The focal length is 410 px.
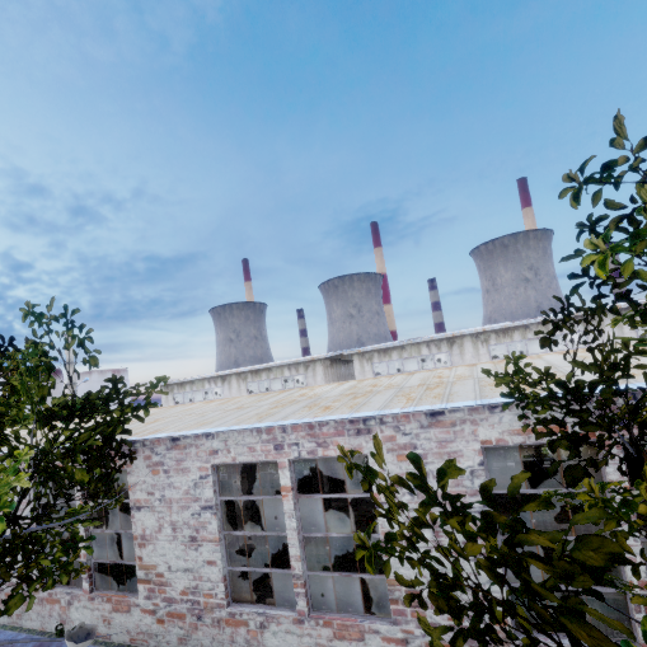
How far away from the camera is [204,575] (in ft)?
28.5

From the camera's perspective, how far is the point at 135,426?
11.9 meters

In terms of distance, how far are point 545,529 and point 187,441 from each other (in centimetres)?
1192

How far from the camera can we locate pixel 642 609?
607cm

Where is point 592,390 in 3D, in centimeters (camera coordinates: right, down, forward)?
(242, 64, 379)

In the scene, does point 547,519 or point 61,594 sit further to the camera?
point 547,519

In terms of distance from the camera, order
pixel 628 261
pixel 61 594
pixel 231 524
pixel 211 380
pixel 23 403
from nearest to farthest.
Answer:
pixel 628 261, pixel 23 403, pixel 61 594, pixel 231 524, pixel 211 380

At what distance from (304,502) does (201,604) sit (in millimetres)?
9230

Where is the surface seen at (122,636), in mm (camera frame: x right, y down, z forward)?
(-5046, 7881, 9309)

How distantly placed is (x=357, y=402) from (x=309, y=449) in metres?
1.73

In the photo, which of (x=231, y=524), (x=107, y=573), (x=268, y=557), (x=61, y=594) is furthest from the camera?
(x=231, y=524)

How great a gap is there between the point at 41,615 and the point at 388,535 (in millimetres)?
13623

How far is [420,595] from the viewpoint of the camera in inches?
81.5

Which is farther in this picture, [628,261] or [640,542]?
[640,542]

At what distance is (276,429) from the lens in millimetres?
8437

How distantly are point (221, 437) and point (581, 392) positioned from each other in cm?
704

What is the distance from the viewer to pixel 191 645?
862 centimetres

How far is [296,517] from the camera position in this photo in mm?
8146

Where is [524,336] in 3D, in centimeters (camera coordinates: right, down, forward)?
(1295, 105, 2732)

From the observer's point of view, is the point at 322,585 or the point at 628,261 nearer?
the point at 628,261

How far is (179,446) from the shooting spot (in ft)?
30.4

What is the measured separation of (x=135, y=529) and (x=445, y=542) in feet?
24.2

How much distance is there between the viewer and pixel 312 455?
8102 mm
